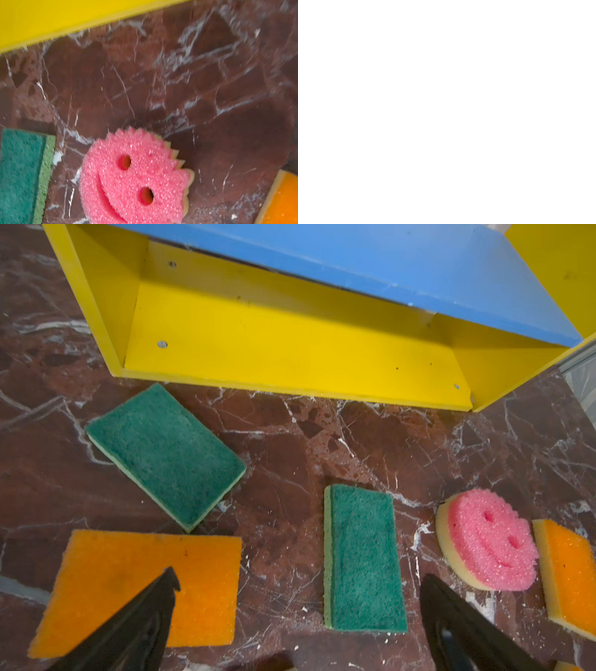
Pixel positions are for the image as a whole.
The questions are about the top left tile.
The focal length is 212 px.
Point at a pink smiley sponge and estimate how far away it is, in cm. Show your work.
Pixel: (134, 187)
Edge pixels: (90, 221), (175, 151)
Size in pixels = sqrt((175 - 90)**2 + (221 - 151)**2) = 110 px
True size ~ 10.3 cm
Depth = focal length * true size / size in pixels = 212 * 10.3 / 110 = 19.9 cm
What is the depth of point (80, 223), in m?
0.248
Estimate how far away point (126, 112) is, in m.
0.238
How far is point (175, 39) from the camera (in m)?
0.224
